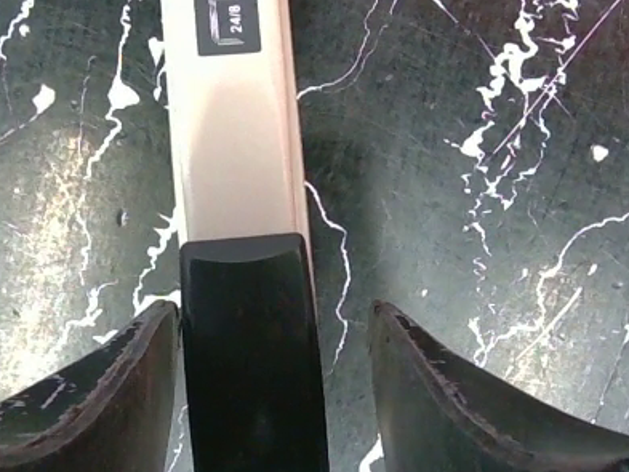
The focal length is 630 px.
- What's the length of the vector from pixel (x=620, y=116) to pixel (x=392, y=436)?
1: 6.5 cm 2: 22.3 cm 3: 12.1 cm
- 3: 12.1 cm
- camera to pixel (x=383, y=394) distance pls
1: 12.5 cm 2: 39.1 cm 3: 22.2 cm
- 1: 12.5 cm
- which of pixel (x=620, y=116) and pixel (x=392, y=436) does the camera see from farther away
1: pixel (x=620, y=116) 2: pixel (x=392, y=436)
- 1: pixel (x=620, y=116)
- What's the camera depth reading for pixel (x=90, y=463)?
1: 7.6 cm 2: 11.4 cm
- 1: 7.6 cm
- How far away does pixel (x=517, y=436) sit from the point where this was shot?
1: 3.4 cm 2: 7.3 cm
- 2: 7.3 cm
